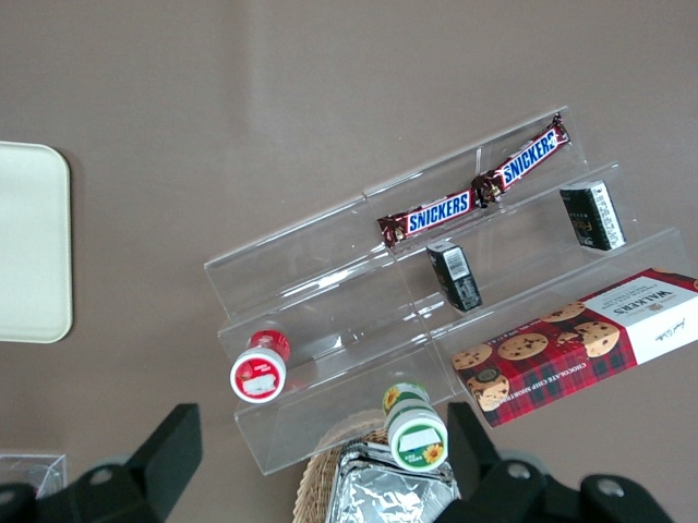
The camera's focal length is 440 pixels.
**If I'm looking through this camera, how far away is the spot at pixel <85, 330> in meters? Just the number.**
0.582

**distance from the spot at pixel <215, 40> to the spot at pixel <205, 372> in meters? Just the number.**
0.435

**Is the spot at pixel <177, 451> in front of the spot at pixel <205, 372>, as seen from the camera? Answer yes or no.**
Yes

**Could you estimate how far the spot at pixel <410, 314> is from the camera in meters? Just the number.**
0.600

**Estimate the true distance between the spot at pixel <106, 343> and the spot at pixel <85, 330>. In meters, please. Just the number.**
0.031

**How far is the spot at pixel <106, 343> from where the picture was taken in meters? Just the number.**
0.586

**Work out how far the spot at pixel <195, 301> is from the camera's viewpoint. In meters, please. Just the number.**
0.585

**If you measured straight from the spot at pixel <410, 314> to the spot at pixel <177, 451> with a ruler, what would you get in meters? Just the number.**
0.494

